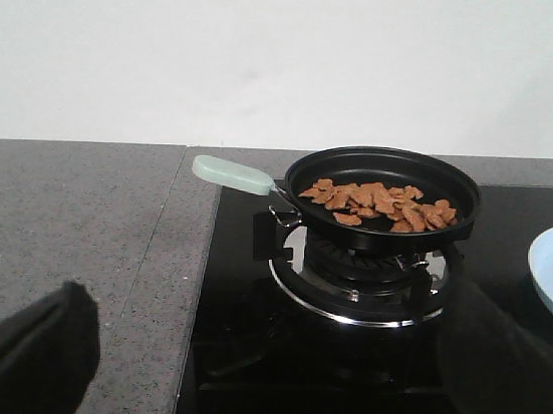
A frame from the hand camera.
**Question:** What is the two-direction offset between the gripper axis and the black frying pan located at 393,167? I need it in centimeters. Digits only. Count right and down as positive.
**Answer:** (11.5, 5.3)

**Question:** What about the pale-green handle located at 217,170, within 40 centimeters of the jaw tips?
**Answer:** Yes.

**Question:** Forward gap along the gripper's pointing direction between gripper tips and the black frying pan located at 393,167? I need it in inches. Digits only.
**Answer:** 14.8

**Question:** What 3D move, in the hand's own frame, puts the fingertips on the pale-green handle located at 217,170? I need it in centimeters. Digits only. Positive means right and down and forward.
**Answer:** (-4.6, 2.4, 26.1)

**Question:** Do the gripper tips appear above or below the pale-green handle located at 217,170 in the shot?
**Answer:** Below.

